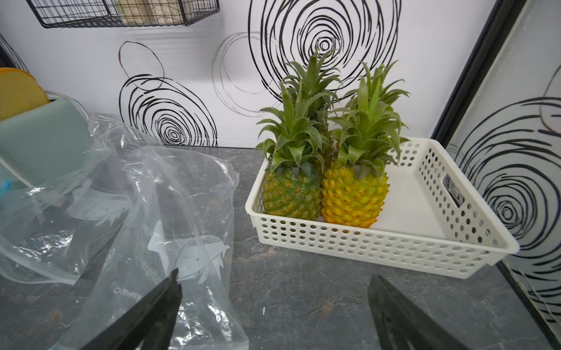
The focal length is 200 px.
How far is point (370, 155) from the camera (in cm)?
25.4
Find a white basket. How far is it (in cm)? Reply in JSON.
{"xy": [468, 246], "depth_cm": 23.1}
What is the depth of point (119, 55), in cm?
51.8
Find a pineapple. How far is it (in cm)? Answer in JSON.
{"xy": [293, 179], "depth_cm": 27.0}
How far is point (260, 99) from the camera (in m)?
0.533
